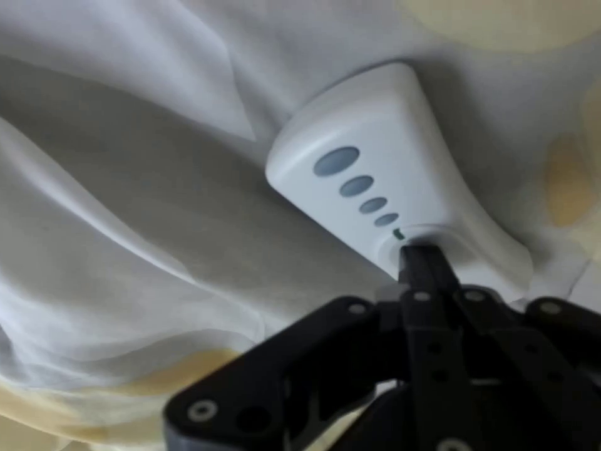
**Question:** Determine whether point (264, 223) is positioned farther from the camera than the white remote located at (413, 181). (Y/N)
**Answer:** Y.

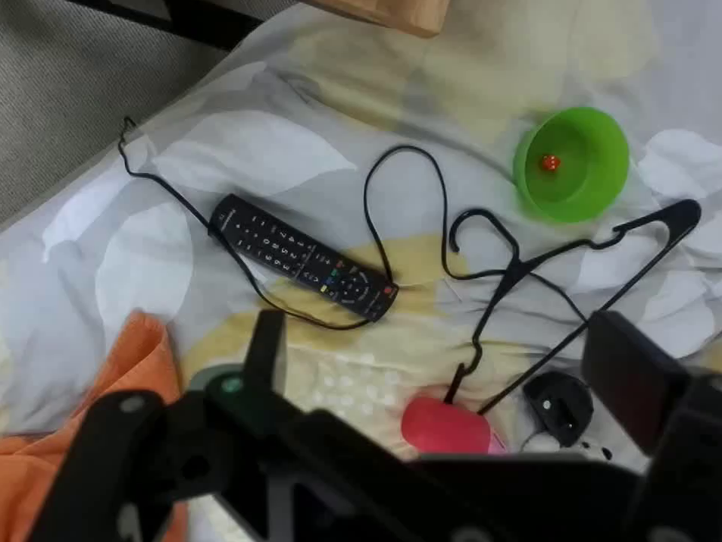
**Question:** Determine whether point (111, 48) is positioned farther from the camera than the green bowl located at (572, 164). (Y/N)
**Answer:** Y.

